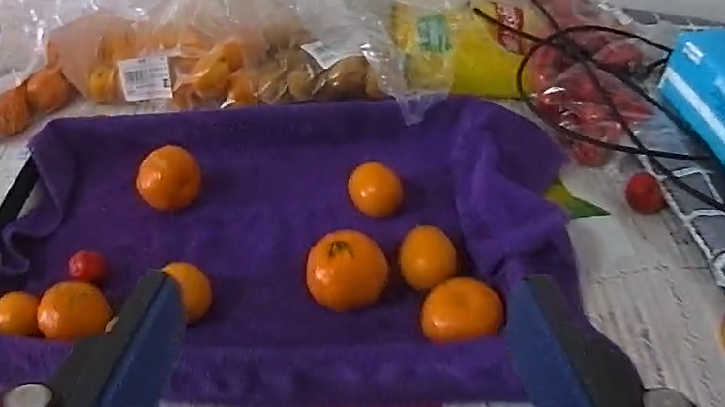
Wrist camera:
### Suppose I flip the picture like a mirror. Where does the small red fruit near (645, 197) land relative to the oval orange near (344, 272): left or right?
left

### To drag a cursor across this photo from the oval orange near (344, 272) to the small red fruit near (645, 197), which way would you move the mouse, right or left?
right

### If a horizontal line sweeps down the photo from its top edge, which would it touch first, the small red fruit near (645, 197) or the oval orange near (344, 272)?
the small red fruit

